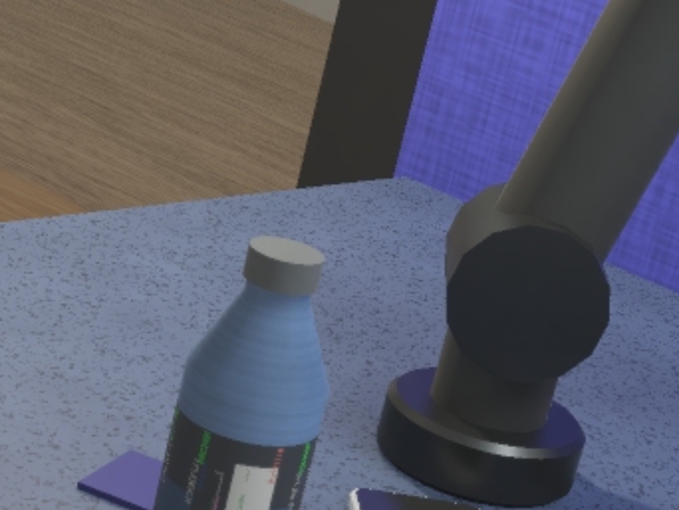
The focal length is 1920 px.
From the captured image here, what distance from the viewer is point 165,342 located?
1.119 metres

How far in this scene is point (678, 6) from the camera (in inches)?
37.07

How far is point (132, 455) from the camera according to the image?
0.951 metres

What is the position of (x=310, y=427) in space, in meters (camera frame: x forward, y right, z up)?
(0.755, -0.011, -0.068)

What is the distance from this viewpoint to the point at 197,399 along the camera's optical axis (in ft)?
2.451

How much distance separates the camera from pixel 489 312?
976 millimetres

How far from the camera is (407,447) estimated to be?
39.68 inches

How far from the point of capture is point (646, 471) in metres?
1.100

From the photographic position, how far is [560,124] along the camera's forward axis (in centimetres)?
97.4

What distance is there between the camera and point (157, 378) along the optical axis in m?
1.064

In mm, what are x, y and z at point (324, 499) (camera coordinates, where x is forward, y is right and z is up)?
(963, -8, -122)

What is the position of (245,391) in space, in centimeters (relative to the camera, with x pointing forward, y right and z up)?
(73.8, -3.6, -5.3)
